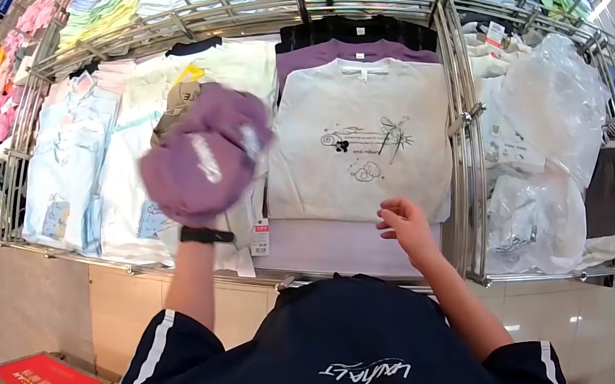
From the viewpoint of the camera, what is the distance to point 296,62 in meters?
0.807

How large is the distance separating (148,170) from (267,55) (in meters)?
0.540

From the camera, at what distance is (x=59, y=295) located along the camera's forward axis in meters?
1.656

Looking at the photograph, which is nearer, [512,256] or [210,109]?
[210,109]

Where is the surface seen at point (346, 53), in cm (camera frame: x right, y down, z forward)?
(11.2, -38.1, 79.3)

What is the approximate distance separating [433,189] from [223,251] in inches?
20.13

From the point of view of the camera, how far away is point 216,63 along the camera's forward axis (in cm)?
83.9

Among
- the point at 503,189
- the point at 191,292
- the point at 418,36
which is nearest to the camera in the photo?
the point at 191,292

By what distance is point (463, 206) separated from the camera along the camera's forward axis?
627 mm

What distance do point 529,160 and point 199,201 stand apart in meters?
0.787

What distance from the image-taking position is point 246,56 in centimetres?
83.2

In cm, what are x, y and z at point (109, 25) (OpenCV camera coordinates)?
(-74.8, -67.4, 90.9)

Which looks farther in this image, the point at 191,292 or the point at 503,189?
the point at 503,189

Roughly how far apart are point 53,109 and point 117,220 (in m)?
0.656

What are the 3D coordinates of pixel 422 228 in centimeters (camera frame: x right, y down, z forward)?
(18.8, 5.6, 48.1)

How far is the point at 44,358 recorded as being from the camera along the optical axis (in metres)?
1.421

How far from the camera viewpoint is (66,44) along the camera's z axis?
93.1cm

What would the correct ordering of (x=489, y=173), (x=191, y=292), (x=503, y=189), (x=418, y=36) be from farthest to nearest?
(x=418, y=36) → (x=489, y=173) → (x=503, y=189) → (x=191, y=292)

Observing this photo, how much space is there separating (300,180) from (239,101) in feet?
1.154

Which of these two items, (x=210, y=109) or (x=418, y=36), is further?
(x=418, y=36)

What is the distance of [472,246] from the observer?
0.628 metres

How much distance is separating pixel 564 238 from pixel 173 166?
3.008 ft

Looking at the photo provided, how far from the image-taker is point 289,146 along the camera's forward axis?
2.556 ft
